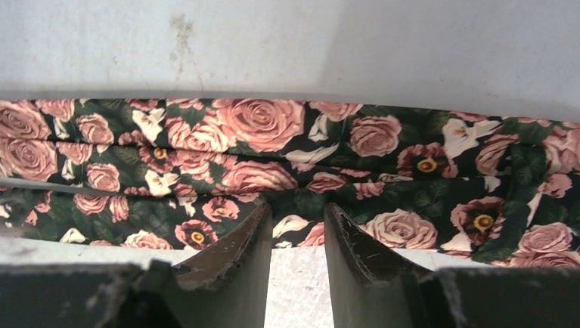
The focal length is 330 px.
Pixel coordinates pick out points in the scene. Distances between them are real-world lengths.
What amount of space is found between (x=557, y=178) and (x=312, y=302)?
0.127 m

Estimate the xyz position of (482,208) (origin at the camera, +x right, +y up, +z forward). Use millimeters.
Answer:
(78, -18, 128)

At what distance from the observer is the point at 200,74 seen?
14.6cm

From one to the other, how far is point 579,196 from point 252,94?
5.28 inches

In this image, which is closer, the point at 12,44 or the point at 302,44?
the point at 302,44

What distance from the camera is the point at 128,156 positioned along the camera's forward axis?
6.51 inches

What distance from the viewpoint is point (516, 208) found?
0.121m

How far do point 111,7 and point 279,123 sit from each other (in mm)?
90

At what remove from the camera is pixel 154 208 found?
0.554ft

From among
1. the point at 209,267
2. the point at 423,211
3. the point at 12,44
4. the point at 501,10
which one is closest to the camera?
the point at 209,267

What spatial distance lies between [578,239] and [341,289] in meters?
0.099

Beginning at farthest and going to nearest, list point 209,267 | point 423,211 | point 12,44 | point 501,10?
1. point 12,44
2. point 423,211
3. point 501,10
4. point 209,267

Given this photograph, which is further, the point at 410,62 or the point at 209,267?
the point at 410,62

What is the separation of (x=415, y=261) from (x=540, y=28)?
0.106 metres

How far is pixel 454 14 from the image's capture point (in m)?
0.115

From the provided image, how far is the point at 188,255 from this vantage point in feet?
0.582

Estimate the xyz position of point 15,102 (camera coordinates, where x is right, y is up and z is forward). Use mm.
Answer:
(-140, 31, 168)

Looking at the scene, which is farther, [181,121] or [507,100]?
[181,121]

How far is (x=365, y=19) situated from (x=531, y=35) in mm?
58

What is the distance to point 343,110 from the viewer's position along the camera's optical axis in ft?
0.426

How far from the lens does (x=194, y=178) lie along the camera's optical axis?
6.28 inches

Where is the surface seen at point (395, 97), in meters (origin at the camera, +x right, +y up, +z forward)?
(0.042, 0.026, 0.130)

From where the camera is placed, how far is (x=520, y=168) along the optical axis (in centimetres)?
11.7
